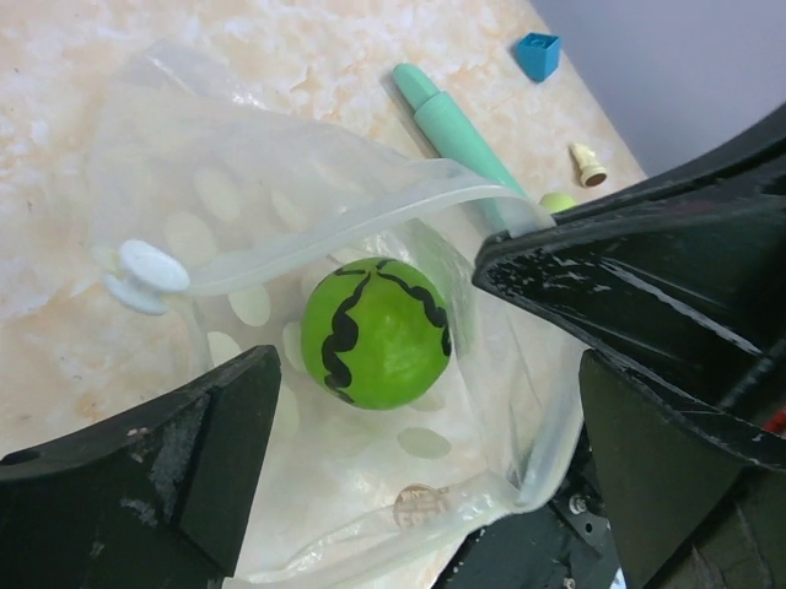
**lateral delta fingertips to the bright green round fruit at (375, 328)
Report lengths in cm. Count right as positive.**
-2.3

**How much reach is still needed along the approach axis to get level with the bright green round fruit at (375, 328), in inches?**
2.6

